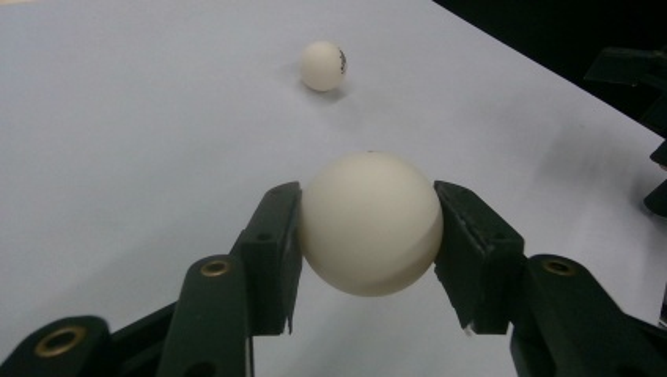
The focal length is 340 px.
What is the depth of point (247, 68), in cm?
29.3
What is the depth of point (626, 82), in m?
0.27
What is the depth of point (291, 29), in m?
0.35
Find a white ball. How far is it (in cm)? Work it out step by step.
Pixel: (323, 58)
Opposite edges: (323, 41), (323, 90)
Apparent size = 90 - 41 = 49 px
Real size: about 3.8 cm
Distance from the camera = focal length * real size / apparent size = 340 * 3.8 / 49 = 26.4 cm
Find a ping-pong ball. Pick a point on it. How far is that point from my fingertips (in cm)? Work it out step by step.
Where the fingertips would meet: pixel (362, 211), depth: about 11.4 cm
Ping-pong ball: pixel (372, 212), depth: about 6.9 cm
Ahead = object depth - fingertip depth = 6.9 - 11.4 = -4.5 cm
Right of the fingertips: about -0.2 cm
Down from the fingertips: about -0.3 cm
Distance = sqrt(ahead^2 + right^2 + down^2) = sqrt((-4.5)^2 + (-0.2)^2 + (-0.3)^2) = 4.5 cm
